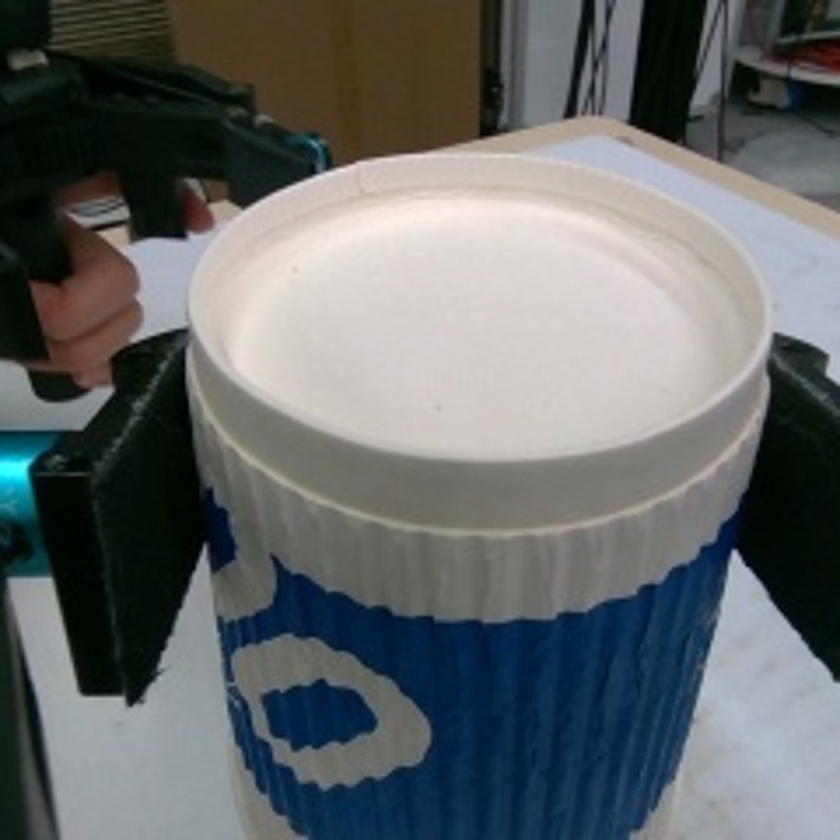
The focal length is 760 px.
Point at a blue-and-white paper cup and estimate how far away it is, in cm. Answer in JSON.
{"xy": [477, 386], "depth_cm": 7.4}
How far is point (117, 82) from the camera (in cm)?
22.4
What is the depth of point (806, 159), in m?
2.226
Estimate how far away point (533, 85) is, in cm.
192.2
